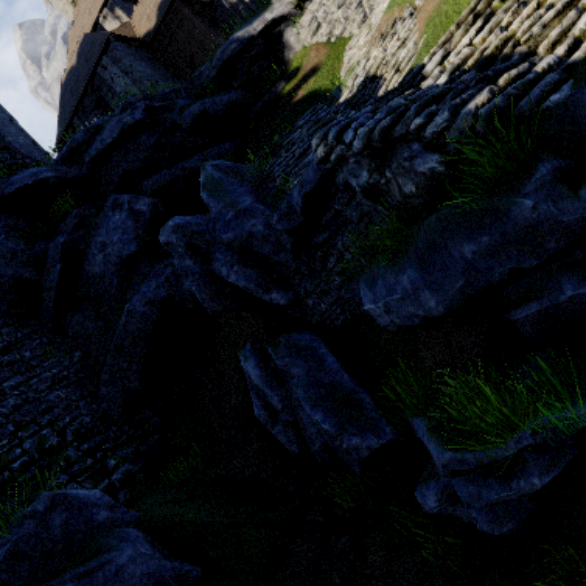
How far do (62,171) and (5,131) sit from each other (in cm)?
570

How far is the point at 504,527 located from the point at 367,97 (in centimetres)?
876

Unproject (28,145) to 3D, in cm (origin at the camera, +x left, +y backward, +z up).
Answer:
(1077, -2106, 596)

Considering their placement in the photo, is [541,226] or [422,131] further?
[422,131]

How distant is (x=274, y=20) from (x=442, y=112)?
53.3 feet

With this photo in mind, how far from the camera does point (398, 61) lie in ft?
33.6

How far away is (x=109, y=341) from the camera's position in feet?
49.1

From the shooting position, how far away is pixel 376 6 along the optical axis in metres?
16.1

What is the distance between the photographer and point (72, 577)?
676 centimetres

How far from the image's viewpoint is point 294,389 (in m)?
9.30

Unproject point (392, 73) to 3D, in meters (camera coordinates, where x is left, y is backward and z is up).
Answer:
(-2.02, -10.25, 4.37)

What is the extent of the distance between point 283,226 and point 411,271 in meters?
3.32

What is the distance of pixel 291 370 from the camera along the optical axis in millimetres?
9333

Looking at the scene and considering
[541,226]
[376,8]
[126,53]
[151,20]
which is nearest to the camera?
[541,226]

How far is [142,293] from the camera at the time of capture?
1441 centimetres

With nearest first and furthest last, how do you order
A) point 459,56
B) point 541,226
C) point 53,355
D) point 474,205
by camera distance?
1. point 541,226
2. point 474,205
3. point 459,56
4. point 53,355

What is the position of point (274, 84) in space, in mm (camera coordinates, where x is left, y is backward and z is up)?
(688, -19938, 8026)

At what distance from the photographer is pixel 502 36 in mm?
7136

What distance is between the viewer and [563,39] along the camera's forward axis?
6259 millimetres

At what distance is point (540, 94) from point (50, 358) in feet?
45.1

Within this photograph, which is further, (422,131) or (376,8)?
(376,8)

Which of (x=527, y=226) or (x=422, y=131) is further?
(x=422, y=131)

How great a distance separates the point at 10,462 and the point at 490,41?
12931mm
